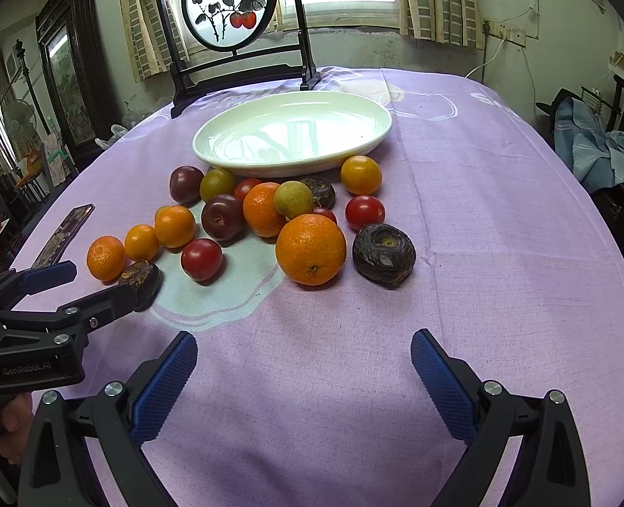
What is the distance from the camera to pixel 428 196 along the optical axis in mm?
226

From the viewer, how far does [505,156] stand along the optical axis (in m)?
0.262

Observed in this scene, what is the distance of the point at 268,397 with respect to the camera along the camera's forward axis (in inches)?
5.20

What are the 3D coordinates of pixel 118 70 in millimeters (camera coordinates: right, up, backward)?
(-1161, 1124, -990)

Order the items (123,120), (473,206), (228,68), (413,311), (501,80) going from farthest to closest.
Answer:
(123,120) > (228,68) > (501,80) > (473,206) > (413,311)

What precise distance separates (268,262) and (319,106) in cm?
30.2

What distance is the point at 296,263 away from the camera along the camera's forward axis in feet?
0.521

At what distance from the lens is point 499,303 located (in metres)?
0.146

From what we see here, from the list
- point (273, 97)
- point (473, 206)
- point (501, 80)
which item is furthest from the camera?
point (501, 80)

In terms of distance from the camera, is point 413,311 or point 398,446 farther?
point 413,311

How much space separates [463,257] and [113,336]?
0.926 ft

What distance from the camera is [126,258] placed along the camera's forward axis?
0.213 meters

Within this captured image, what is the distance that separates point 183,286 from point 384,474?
0.188 m

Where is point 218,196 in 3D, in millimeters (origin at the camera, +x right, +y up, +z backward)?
(-77, 47, -206)

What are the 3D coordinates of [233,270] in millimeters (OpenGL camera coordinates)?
(-60, -13, -197)

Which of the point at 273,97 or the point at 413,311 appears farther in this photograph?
the point at 273,97

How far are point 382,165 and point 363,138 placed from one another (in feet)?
0.201

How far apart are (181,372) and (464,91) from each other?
2.112 feet

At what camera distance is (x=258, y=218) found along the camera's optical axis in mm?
194

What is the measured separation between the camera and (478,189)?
22.4cm

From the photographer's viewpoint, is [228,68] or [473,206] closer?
[473,206]

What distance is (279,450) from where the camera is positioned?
111 millimetres

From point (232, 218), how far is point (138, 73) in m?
1.353
